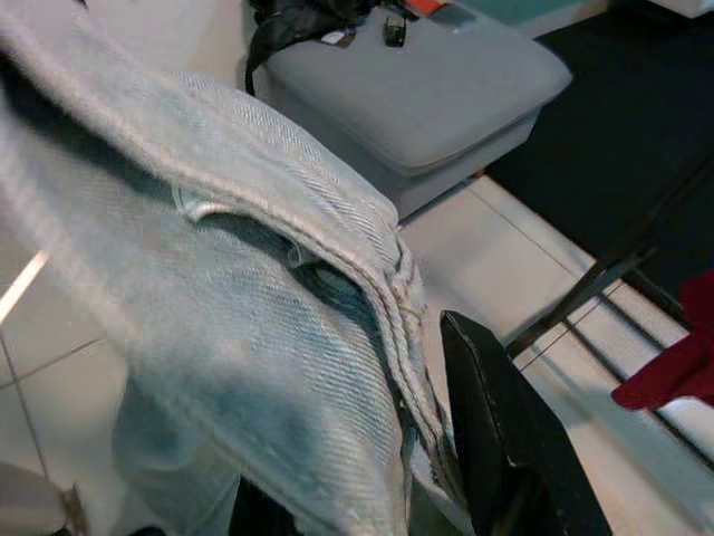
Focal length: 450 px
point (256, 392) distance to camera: 7 cm
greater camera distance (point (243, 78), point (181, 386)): point (243, 78)
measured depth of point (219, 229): 8 cm
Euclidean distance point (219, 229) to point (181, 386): 3 cm
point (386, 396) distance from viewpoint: 8 cm
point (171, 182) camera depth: 8 cm
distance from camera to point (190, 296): 8 cm
